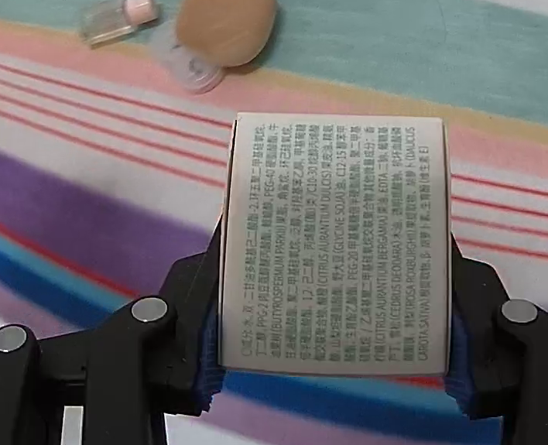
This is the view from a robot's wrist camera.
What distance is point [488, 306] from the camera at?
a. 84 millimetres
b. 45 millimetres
a.
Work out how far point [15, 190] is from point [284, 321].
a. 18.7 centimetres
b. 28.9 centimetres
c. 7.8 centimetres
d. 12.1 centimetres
b.
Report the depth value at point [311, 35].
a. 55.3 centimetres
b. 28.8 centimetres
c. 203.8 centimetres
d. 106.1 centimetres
b.
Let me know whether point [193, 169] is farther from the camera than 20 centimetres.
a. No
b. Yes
b.
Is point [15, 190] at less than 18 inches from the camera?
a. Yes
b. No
a.
